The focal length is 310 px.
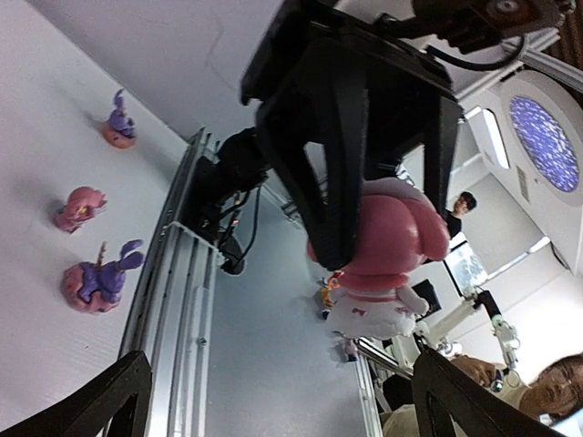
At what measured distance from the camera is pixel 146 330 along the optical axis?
0.313 m

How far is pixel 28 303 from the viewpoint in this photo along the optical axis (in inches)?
8.59

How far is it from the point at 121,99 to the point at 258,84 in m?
0.359

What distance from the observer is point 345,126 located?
0.325 ft

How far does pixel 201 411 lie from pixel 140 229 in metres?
0.252

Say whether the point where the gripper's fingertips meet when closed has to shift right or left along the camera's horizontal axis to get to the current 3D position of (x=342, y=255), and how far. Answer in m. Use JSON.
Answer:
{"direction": "right", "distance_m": 0.020}

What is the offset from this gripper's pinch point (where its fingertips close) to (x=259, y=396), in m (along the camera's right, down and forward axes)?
(-0.034, 0.209, 0.300)

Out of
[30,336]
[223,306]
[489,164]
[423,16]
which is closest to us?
[423,16]

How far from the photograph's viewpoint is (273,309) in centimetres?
54.5

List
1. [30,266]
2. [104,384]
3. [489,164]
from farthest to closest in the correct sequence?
[489,164], [30,266], [104,384]

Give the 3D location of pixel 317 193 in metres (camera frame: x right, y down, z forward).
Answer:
(0.014, -0.008, 0.121)

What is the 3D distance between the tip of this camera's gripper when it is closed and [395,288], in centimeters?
5.1

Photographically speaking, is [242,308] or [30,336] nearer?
[30,336]

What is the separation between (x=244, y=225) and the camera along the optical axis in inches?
24.58

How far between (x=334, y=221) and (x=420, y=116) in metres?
0.077

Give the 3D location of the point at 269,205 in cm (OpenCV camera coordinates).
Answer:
(-3.4, -2.2, 77.6)

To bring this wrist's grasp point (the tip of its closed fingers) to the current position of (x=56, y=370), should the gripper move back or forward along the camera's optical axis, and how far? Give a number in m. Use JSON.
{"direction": "forward", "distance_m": 0.115}

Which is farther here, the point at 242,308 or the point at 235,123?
the point at 235,123

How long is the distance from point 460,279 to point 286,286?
4.467 m

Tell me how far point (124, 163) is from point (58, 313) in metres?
0.266

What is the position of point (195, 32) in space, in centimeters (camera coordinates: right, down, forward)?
(-17.3, -36.0, 52.6)

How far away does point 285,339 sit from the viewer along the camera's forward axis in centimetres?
52.4

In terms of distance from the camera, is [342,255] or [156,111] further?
[156,111]

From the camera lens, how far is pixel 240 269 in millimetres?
524

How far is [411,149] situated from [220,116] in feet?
1.857

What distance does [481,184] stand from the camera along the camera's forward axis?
183.68 inches

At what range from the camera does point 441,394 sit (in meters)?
0.072
